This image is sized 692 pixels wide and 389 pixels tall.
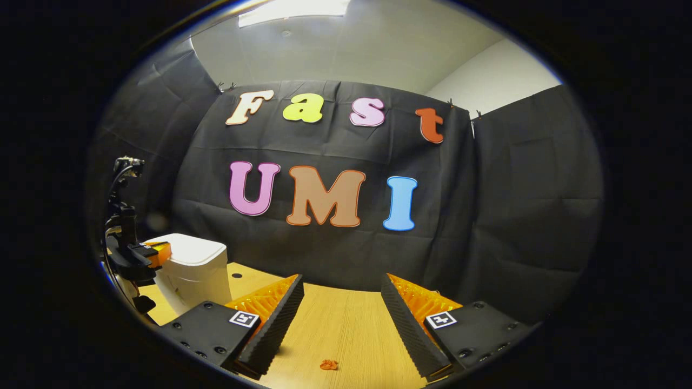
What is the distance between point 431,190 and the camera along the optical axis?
2.756 ft

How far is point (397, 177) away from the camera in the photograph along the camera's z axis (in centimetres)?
83.6

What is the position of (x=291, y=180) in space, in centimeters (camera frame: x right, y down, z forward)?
(-23.4, -16.7, 80.0)

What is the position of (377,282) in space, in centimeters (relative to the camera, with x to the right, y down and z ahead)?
(17.8, 39.4, 80.1)

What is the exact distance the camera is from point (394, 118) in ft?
2.963

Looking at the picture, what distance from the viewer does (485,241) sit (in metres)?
0.740

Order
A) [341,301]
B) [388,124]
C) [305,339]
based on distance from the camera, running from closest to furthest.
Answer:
[305,339] → [341,301] → [388,124]

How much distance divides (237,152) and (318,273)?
2.662ft

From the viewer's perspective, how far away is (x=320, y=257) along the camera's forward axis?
80.1cm

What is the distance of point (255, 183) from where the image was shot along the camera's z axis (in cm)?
78.6

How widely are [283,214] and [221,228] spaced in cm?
36.1

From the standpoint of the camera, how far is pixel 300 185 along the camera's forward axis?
0.799 meters

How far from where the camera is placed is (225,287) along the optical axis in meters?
0.319

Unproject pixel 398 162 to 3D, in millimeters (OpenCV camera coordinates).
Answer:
(295, -288, 852)

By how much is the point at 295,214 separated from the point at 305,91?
0.874 meters

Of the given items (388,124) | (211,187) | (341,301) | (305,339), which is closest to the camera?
(305,339)

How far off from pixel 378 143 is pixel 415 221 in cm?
48.9

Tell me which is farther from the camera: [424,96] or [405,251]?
[424,96]

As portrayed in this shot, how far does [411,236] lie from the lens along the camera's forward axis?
81.4cm

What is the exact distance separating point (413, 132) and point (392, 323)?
1084 millimetres

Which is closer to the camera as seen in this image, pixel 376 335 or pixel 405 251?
pixel 376 335

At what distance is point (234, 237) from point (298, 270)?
38.3 cm

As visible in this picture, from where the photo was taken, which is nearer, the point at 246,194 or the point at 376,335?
the point at 376,335
